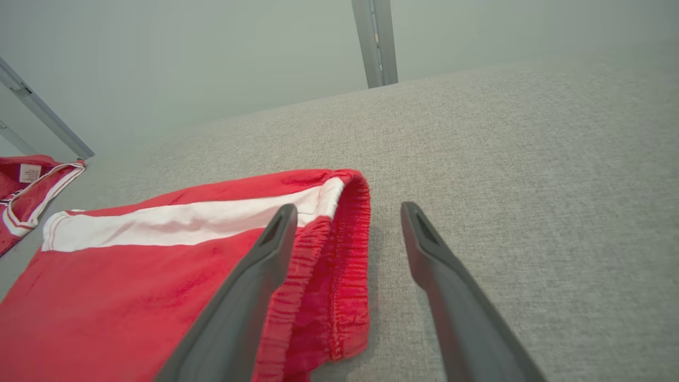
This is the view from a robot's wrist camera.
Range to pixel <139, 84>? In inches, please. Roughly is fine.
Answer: Depth: 27 inches.
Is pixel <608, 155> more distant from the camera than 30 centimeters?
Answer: no
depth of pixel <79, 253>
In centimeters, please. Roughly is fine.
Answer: About 22 centimeters.
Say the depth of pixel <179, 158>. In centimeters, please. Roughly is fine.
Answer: 33 centimeters from the camera.
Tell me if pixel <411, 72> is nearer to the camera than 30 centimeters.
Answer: no
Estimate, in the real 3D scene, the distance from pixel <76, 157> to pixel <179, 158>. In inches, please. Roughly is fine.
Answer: Somewhere around 35 inches.
